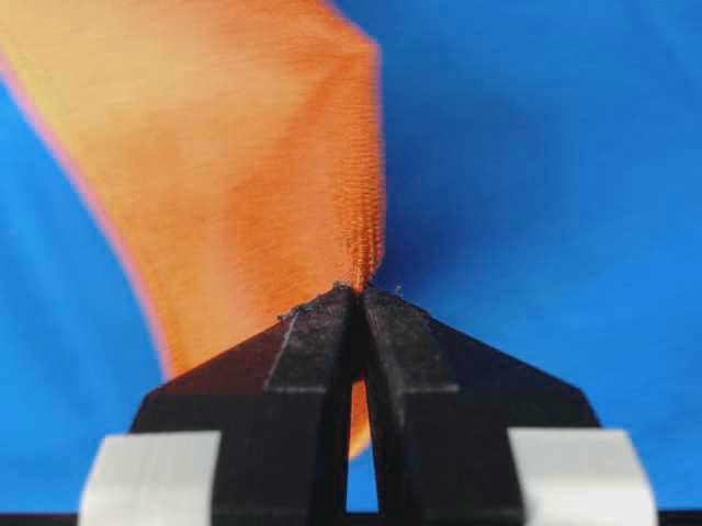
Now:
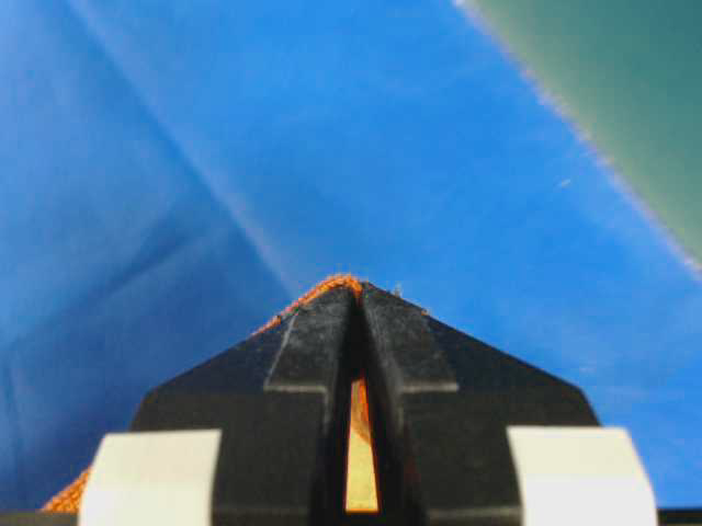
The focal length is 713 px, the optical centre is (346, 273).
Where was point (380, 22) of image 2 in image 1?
out of view
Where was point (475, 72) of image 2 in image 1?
out of view
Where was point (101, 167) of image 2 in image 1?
out of view
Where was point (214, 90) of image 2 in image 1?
out of view
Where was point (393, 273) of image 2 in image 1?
out of view
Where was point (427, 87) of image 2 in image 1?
out of view
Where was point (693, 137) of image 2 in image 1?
out of view
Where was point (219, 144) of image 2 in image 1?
out of view
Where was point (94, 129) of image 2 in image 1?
out of view
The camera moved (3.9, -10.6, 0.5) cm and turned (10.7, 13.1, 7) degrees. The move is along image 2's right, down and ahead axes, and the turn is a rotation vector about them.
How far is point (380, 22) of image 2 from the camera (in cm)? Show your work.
In image 1: out of view, so can't triangulate
Depth by eye: about 36.9 cm
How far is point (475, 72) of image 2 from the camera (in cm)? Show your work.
In image 1: out of view, so can't triangulate
Depth by eye: about 36.3 cm
